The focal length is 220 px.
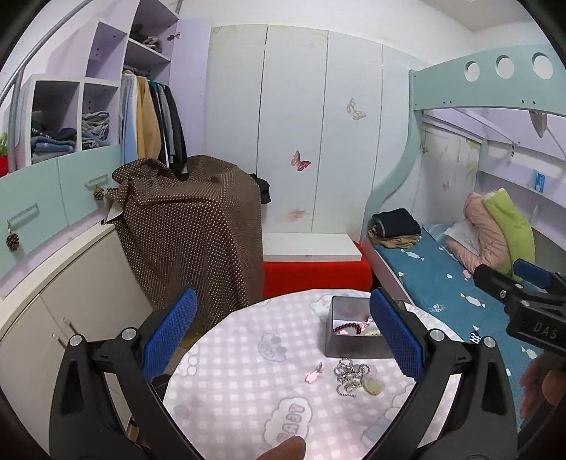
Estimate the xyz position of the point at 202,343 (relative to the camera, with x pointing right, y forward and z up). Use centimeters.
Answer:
(-14.6, 33.1, -20.6)

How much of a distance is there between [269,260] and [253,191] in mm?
449

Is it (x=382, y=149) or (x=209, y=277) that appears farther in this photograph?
(x=382, y=149)

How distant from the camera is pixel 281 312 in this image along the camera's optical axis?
1.376 feet

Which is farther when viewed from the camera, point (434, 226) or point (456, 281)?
point (434, 226)

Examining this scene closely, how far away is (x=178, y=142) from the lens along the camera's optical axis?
1.06 metres

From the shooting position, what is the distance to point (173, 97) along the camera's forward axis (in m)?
1.03

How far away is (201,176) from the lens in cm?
106.8

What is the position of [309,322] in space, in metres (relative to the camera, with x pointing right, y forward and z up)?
(0.051, 0.397, -0.185)

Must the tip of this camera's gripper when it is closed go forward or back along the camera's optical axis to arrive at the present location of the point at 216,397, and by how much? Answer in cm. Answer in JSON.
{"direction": "forward", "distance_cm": 10.5}

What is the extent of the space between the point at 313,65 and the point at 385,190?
0.97 metres

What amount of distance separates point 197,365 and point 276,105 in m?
1.33

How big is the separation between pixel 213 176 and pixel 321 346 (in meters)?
0.85

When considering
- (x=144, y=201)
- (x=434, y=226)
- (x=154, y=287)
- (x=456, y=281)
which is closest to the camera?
(x=144, y=201)

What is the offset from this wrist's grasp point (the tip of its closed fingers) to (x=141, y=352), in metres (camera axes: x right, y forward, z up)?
(-0.052, -0.073, -0.011)

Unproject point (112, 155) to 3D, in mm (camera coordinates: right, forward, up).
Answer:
(-707, 656, 300)

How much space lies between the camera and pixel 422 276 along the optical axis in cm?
97.2

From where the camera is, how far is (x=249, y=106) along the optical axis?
118.0 cm

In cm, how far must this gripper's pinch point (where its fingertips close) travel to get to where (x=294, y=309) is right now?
32.6

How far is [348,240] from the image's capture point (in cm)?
143.9

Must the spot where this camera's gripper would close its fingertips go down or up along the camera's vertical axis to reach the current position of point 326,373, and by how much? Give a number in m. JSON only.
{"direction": "down", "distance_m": 0.199}

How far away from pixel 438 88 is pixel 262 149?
1.18m

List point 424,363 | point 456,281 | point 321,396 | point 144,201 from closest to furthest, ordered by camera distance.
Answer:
1. point 424,363
2. point 321,396
3. point 144,201
4. point 456,281

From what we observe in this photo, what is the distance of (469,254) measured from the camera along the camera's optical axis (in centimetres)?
98.6

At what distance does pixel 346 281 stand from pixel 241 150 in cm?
103.9

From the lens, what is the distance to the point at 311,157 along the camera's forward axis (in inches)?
52.15
